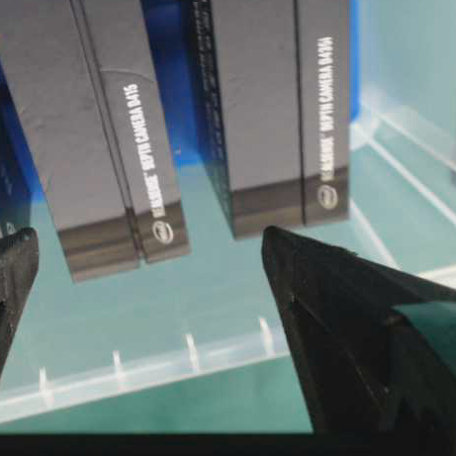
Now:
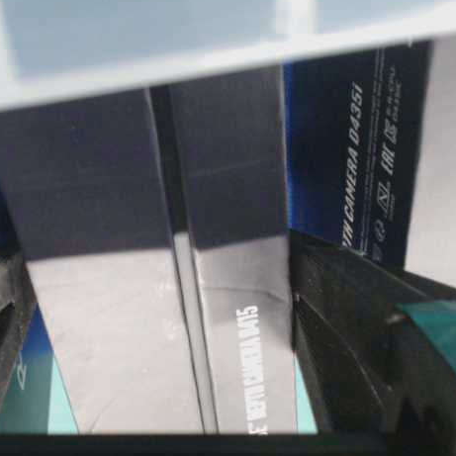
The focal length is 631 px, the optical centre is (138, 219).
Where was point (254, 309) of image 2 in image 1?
[135, 86]
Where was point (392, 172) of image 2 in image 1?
[207, 0]
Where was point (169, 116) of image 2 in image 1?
out of view
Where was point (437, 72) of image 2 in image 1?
out of view
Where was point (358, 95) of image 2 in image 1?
out of view
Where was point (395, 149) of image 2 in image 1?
out of view
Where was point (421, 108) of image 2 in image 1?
out of view
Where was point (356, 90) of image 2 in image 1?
out of view
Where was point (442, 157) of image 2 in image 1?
out of view
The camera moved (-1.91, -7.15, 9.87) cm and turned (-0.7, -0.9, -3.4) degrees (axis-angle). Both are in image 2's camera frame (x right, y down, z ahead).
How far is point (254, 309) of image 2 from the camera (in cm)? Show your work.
Same point in image 1: (135, 86)
Lens distortion: small
Corrected for the turn = (135, 86) rotated by (0.7, 0.9, 3.4) degrees = (153, 78)
Disparity in y = 78 - 309 = -231 px
Pixels from centre = 78 - 219 = -141 px
Depth = (focal length × move down - pixels from centre × move ahead) / disparity = (631 × (-7.15) - (-141) × 9.87) / (-231) = (-4511.65 - (-1391.67)) / (-231) = -3119.98 / (-231) = 13.5 cm
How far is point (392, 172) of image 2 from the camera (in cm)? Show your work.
Same point in image 1: (207, 0)
Lens distortion: small
Corrected for the turn = (207, 0) rotated by (0.7, 0.9, 3.4) degrees = (231, -4)
Disparity in y = -4 - 172 = -176 px
Pixels from centre = -4 - 219 = -223 px
Depth = (focal length × move down - pixels from centre × move ahead) / disparity = (631 × (-7.15) - (-223) × 9.87) / (-176) = (-4511.65 - (-2201.01)) / (-176) = -2310.64 / (-176) = 13.1 cm
